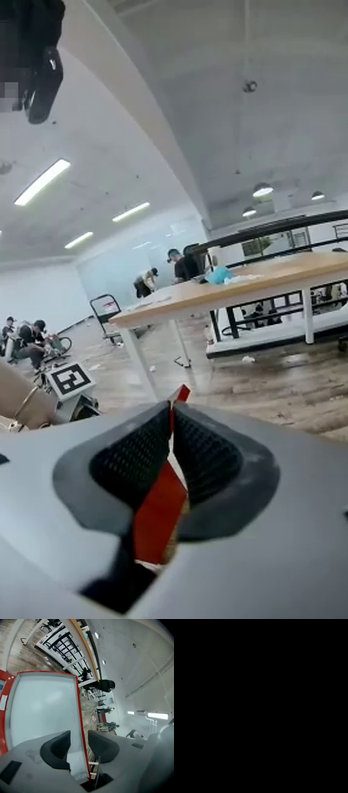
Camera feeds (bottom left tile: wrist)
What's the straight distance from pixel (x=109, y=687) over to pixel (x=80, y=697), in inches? 44.0 inches
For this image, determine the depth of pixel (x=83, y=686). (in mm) 1333 millimetres
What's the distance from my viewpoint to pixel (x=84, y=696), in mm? 2443 millimetres
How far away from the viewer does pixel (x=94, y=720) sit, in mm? 3220 millimetres
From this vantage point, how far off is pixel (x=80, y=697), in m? 1.920 metres
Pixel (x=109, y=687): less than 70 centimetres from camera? no
